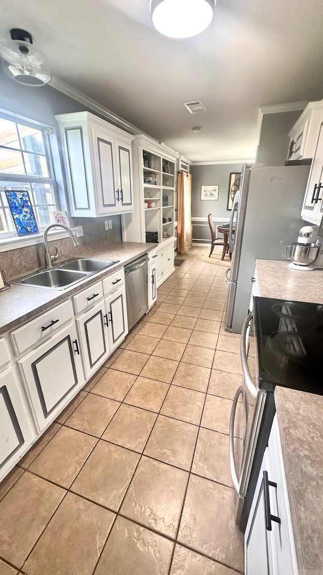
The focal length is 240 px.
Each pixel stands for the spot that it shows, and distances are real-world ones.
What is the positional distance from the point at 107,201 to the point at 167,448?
220cm

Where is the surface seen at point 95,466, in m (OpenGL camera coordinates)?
(-0.38, -1.03, -1.36)

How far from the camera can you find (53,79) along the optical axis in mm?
1962

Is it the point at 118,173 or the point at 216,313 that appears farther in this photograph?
the point at 216,313

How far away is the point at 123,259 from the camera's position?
2.30 m

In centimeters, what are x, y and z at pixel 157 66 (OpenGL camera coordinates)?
(-3, 174, -185)

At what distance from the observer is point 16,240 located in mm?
1771

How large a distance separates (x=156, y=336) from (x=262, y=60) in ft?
8.33

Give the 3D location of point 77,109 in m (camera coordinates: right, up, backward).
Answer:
(-0.83, 1.76, -2.33)

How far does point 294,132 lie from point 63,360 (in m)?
3.03

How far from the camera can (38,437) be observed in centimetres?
148

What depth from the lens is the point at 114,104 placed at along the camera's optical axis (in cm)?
253

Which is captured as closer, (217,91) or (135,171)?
(217,91)

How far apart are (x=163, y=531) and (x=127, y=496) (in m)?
0.23

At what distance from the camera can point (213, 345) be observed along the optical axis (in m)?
2.45

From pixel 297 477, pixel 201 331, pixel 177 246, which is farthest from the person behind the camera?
pixel 177 246

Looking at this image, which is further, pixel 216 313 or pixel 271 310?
pixel 216 313

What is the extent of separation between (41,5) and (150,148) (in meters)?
2.12

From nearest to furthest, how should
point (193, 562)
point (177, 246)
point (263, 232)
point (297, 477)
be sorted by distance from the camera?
point (297, 477) < point (193, 562) < point (263, 232) < point (177, 246)

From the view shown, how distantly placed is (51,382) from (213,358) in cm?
141

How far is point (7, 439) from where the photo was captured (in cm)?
122

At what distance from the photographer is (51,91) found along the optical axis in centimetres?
202

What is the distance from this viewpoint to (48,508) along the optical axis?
1.17 meters
